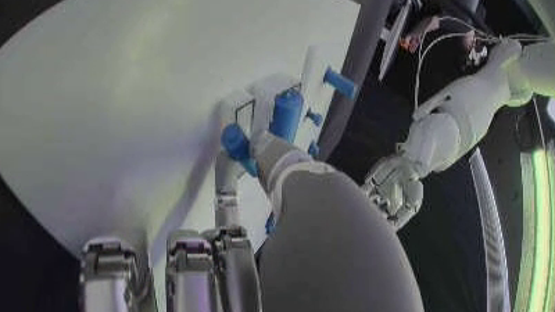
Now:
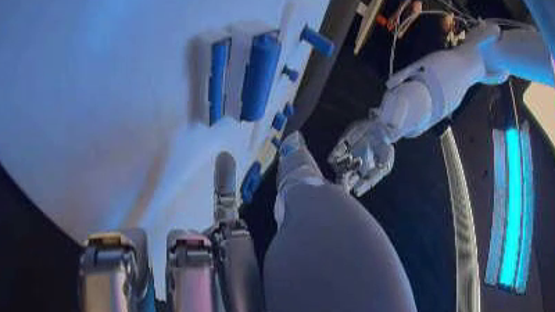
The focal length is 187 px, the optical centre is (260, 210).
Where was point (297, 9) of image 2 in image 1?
[319, 54]
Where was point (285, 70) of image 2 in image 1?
[308, 113]
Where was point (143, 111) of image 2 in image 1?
[170, 171]
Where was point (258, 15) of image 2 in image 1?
[280, 69]
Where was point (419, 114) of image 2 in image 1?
[447, 146]
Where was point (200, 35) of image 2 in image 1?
[224, 99]
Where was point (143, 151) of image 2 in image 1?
[170, 206]
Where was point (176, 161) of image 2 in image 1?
[202, 212]
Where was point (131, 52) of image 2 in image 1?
[156, 119]
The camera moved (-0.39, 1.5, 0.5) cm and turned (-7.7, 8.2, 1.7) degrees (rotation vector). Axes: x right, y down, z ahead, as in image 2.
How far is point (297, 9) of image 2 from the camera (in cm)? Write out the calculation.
In image 1: (319, 54)
Lens distortion: too large to triangulate
Depth by eye ~ 16.3 cm
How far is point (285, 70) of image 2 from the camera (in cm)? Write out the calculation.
In image 1: (308, 113)
Lens distortion: too large to triangulate
Depth by eye ~ 21.4 cm
